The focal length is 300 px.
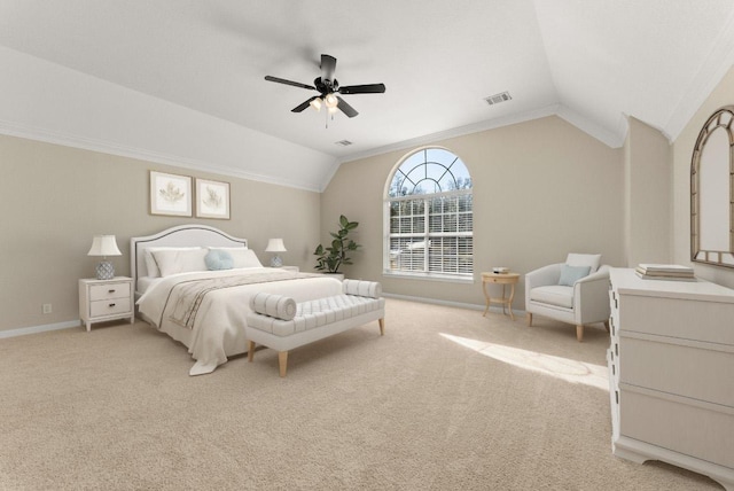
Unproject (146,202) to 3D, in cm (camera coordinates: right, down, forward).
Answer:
(-344, -67, 468)

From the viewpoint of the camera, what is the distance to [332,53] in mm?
3088

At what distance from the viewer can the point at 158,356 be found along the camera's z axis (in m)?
2.97

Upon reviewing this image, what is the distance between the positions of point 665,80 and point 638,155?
109 centimetres

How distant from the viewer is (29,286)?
3.72 m

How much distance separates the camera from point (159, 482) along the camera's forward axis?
1.38 metres

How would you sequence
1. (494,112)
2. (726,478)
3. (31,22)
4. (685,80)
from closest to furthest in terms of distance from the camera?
1. (726,478)
2. (685,80)
3. (31,22)
4. (494,112)

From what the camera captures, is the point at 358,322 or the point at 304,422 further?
the point at 358,322

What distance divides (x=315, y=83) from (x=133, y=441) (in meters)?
3.24

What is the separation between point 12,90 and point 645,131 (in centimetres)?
688

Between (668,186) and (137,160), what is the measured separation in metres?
6.77

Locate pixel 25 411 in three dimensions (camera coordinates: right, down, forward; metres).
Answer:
(-2.26, 1.10, 1.98)

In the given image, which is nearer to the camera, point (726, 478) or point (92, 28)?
point (726, 478)

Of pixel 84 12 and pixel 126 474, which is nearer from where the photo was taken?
pixel 126 474

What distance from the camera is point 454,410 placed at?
2.00 metres

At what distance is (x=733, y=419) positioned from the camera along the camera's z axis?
4.38ft

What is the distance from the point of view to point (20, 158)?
3.66 m

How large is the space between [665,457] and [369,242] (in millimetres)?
5295

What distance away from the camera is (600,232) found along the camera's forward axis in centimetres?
399

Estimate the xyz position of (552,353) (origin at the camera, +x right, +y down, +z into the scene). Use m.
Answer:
(1.85, 1.09, 3.00)

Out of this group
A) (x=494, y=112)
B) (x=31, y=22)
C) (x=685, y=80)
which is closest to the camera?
(x=685, y=80)

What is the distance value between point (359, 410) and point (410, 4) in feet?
10.2

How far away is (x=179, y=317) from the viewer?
3059mm
